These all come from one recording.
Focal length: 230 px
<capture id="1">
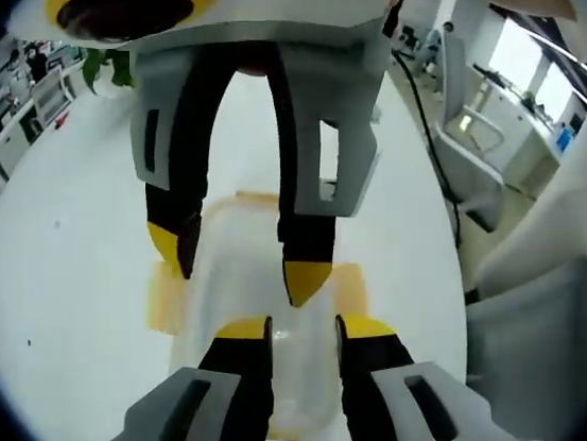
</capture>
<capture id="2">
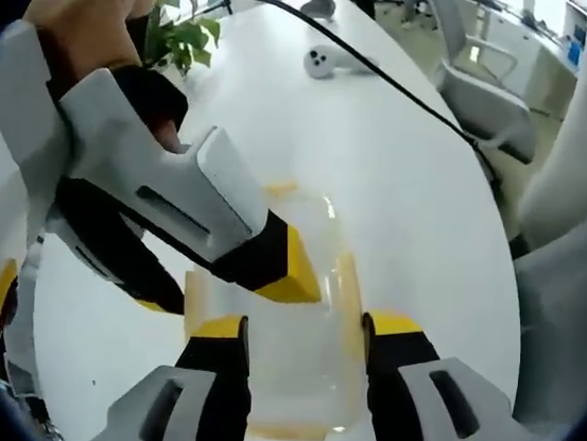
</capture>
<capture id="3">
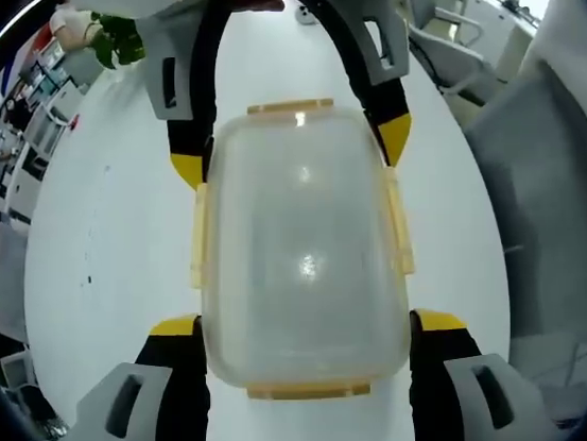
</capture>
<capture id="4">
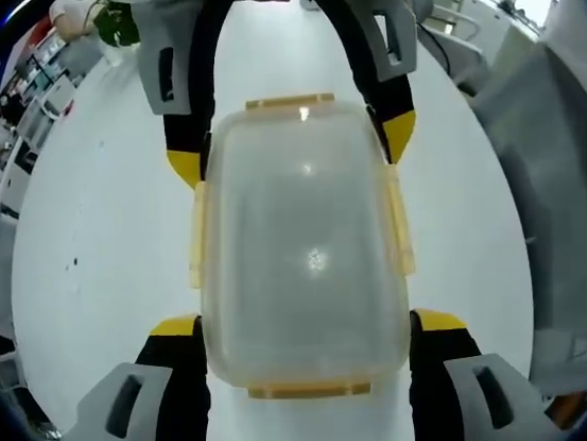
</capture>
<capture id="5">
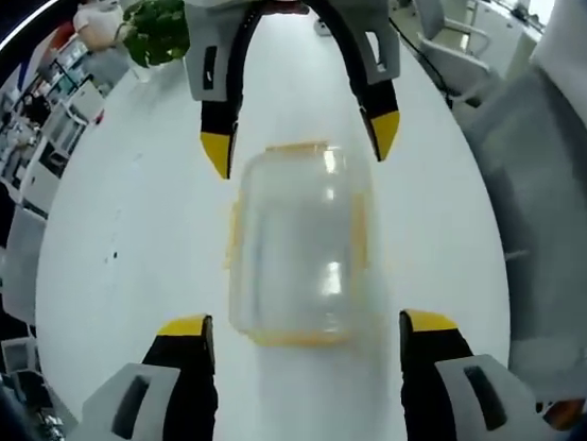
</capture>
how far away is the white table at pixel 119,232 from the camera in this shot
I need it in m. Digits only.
0.311
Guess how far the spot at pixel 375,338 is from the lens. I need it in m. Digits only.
0.199
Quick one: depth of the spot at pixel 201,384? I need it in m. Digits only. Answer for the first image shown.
0.050
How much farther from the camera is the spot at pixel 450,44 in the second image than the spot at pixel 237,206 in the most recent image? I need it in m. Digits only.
0.117
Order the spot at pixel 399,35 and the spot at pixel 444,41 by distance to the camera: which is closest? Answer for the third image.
spot at pixel 399,35
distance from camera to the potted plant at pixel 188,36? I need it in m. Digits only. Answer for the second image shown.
0.298
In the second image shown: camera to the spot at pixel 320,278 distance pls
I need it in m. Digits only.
0.199
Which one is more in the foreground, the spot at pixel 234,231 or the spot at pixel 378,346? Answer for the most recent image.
spot at pixel 378,346
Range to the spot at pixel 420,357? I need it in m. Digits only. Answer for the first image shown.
0.176
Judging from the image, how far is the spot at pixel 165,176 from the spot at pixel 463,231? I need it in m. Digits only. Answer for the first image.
1.554
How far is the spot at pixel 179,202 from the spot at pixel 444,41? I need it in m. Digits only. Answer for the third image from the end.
0.868
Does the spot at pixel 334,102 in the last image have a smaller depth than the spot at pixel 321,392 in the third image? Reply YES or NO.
NO
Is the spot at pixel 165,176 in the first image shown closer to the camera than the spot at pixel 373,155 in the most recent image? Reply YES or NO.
YES
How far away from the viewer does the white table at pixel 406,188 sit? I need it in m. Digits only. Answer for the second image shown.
0.217
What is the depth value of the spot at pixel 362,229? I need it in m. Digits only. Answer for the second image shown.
0.211
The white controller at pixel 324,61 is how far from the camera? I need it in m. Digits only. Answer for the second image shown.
0.320
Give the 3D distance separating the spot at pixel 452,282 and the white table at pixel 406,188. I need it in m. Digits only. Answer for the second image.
0.109
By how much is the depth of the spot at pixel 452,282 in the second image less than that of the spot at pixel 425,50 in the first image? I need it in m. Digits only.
2.101
